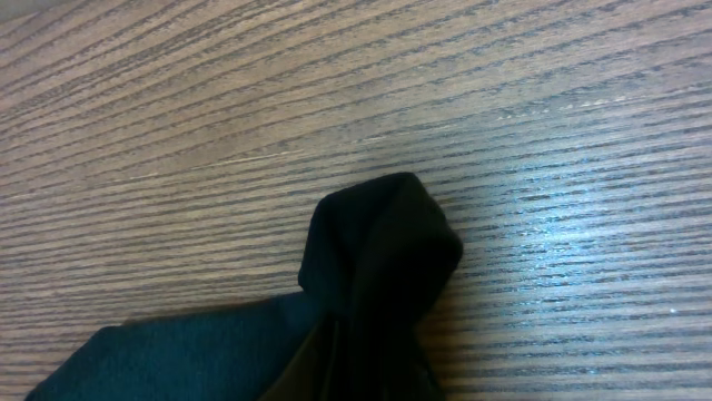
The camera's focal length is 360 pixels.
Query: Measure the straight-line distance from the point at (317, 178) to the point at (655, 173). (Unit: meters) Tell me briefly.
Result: Roughly 0.094 m.
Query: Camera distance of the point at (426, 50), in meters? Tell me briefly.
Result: Approximately 0.115 m.
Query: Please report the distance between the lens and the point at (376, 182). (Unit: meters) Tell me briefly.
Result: Around 0.110 m.
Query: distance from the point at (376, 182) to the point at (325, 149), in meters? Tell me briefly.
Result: I'd say 0.021 m.
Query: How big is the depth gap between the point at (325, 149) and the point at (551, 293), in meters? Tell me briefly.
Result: 0.023 m farther.
